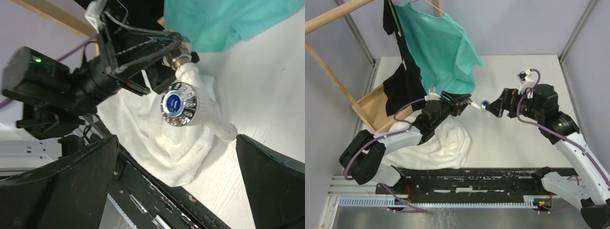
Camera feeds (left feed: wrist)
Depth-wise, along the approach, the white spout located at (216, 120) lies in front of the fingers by 4.1 centimetres.
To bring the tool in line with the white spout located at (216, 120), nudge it right.
